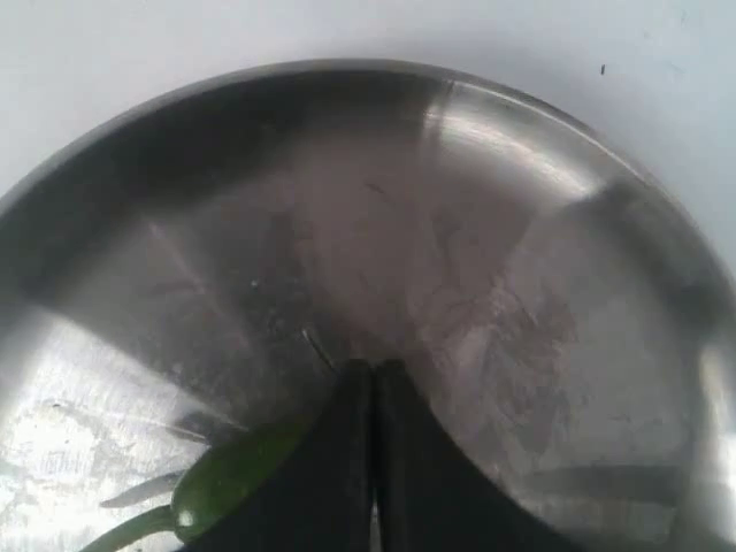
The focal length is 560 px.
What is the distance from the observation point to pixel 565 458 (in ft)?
0.574

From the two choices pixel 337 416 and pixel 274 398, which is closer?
pixel 337 416

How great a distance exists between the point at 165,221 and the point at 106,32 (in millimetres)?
58

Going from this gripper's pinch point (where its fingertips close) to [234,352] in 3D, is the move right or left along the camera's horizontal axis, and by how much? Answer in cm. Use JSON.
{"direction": "left", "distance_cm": 3.9}

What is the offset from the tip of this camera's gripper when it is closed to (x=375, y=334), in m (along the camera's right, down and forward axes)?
(0.001, -0.007, 0.048)

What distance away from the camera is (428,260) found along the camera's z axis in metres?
0.171

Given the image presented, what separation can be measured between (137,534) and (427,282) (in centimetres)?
10.6

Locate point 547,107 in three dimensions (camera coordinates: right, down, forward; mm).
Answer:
(58, -45, 181)

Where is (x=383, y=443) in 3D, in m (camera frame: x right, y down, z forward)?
(0.003, 0.030, 0.087)

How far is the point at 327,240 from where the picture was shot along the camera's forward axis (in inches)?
6.55

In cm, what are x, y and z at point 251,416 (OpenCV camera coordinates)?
(-3.2, 4.7, 16.0)

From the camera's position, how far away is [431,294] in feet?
0.560

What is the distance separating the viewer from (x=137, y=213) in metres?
0.157

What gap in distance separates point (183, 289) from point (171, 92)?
5.5 centimetres

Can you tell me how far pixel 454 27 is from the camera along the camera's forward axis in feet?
0.595

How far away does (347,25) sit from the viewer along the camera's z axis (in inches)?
6.90

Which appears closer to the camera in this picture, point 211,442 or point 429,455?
point 429,455

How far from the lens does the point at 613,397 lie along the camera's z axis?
0.178 metres

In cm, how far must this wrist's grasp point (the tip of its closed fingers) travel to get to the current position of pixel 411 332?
5.1

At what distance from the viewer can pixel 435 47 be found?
0.179 meters

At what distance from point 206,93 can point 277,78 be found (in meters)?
0.020

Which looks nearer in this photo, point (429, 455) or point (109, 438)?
point (429, 455)

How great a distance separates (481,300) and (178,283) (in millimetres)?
89

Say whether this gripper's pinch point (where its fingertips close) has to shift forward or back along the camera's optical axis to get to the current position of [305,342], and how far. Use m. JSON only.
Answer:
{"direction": "forward", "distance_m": 0.044}

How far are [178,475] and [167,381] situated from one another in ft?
0.085
